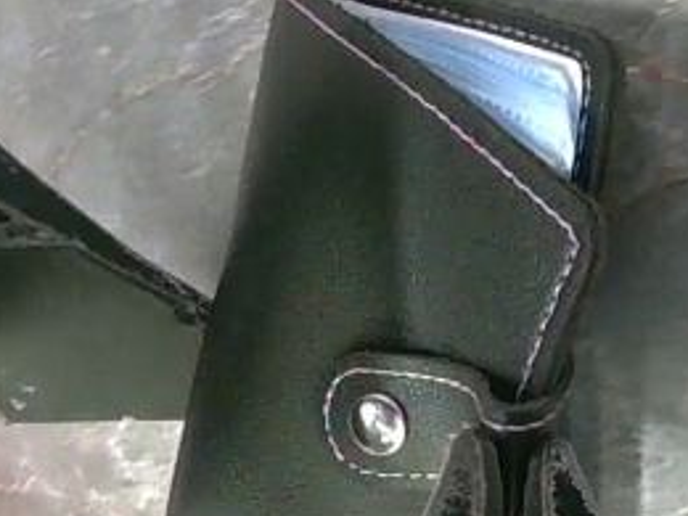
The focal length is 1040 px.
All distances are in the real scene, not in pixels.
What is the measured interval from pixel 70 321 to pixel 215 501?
0.043 meters

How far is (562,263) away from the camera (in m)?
0.127

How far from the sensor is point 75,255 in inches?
7.53

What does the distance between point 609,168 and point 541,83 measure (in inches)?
0.86

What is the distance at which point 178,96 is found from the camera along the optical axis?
0.735 feet

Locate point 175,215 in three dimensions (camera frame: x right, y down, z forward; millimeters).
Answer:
(-35, -9, 235)

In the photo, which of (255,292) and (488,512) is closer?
(488,512)

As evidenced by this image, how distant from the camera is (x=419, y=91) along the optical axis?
0.475ft

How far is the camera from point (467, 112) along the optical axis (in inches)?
5.46

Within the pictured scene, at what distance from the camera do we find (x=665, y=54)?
139 mm

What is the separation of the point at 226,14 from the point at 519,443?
0.110 m

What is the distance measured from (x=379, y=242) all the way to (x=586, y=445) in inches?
1.91

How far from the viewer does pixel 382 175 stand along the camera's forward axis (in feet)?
0.496

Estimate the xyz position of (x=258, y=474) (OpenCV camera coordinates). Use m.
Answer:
(-0.014, 0.037, 0.181)

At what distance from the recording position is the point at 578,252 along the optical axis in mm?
125

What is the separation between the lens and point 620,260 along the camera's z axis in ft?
0.499

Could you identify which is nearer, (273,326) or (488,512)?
(488,512)

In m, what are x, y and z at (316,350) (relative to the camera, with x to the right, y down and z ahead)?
(-0.004, 0.015, 0.167)

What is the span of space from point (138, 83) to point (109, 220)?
0.123ft
